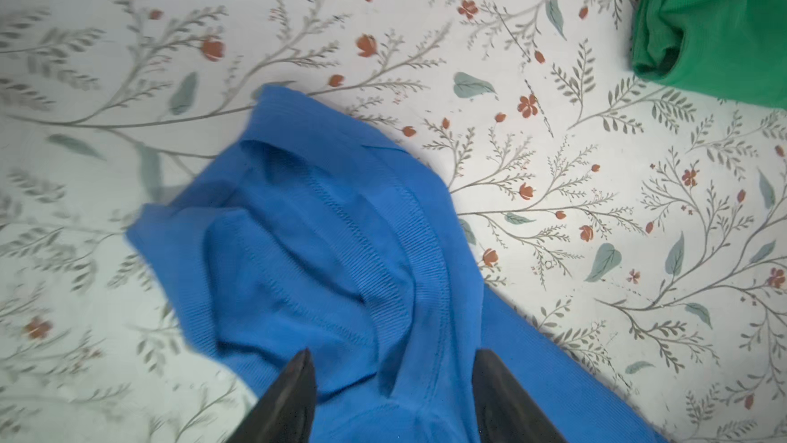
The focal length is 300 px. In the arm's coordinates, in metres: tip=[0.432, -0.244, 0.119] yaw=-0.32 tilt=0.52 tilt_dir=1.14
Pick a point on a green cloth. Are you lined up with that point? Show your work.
Green cloth: pixel (739, 33)
Going straight down, the gripper lands at: (386, 284)
Gap right in the image ≈ 0.237 m
Gap up in the image ≈ 0.155 m
Image right, in the arm's axes = (cos(yaw), sin(yaw)) = (cos(-0.32), sin(-0.32)) = (0.949, -0.315)
Image up, in the arm's axes = (-sin(yaw), cos(yaw)) = (0.315, 0.949)
Move = gap right × image right + gap up × image up = 0.237 × (0.949, -0.315) + 0.155 × (0.315, 0.949) = (0.274, 0.072) m
New position = tip + move = (0.432, -0.244) + (0.274, 0.072) = (0.706, -0.172) m
Distance to move = √(0.274² + 0.072²) = 0.283 m
Lined up (within 0.02 m)? 0.283 ≥ 0.02, so no
